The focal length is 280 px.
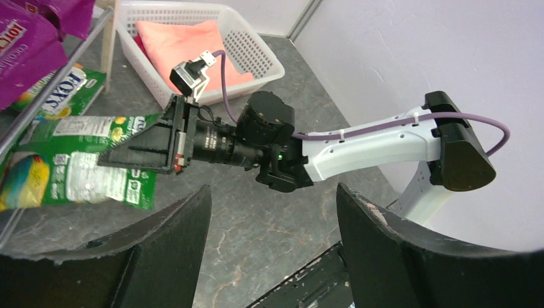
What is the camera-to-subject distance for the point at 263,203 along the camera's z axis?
0.60 metres

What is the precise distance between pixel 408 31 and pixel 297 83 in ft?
1.17

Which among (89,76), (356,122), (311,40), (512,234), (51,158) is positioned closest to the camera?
(51,158)

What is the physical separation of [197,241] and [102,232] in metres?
0.39

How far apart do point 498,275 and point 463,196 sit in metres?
0.90

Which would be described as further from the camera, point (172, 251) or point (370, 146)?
point (370, 146)

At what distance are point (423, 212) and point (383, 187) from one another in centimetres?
39.8

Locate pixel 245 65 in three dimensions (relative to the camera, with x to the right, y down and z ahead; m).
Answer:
(-0.083, -0.241, 0.744)

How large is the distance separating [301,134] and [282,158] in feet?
0.15

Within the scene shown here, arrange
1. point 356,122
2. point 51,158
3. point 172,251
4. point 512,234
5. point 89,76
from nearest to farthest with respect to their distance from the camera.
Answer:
point 172,251, point 51,158, point 89,76, point 512,234, point 356,122

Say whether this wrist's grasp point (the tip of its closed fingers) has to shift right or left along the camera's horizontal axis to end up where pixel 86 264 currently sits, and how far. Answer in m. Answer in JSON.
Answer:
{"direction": "left", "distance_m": 0.034}

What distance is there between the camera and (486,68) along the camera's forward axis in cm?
68.5

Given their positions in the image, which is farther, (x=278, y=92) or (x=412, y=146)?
(x=278, y=92)

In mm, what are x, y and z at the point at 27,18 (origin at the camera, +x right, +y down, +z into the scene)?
(-242, -133, 268)

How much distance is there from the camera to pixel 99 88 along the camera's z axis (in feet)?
1.64

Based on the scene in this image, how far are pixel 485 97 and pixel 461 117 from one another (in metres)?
0.45

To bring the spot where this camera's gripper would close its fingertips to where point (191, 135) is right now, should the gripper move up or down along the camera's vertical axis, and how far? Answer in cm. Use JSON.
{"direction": "up", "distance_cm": 4.4}

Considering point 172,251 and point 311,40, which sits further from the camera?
point 311,40

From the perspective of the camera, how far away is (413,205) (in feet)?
1.57

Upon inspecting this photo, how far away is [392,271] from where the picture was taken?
0.08 metres

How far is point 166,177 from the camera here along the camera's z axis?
20.45 inches

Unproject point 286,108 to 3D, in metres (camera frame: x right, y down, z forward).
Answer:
(0.013, -0.061, 0.364)

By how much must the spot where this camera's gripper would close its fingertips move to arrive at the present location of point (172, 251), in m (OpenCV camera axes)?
(-0.033, 0.014, -0.057)

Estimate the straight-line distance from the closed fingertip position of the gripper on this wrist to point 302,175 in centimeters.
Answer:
26.3

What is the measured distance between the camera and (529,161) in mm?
661

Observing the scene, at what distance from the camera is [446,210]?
0.82 m

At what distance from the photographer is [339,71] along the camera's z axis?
993 millimetres
